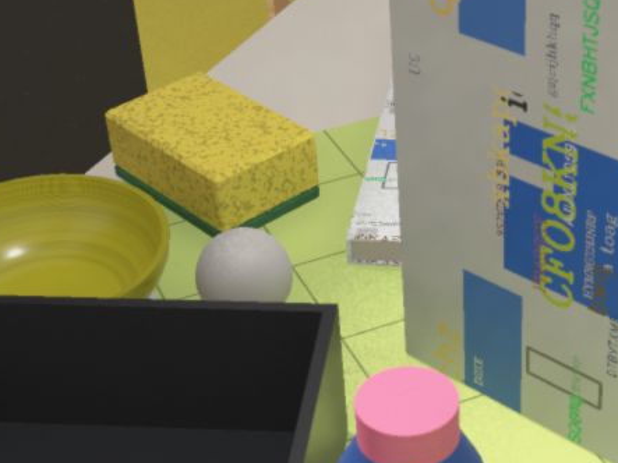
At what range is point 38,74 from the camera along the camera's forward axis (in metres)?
0.970

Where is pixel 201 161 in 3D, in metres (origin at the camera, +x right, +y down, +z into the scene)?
(-0.047, -0.031, 0.635)

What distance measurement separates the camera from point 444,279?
0.529 m

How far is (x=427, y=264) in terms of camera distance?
1.746 feet

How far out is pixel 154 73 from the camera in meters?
2.601

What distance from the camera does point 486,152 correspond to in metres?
0.481

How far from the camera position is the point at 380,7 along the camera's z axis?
835 mm

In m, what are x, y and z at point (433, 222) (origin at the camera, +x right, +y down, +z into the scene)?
(0.045, -0.003, 0.519)

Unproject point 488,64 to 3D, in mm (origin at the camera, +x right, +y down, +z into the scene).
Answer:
(59, -54, 462)

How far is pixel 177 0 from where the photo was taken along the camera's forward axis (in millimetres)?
2852

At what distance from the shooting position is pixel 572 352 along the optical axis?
0.495 meters

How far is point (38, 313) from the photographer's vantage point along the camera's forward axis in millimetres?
516
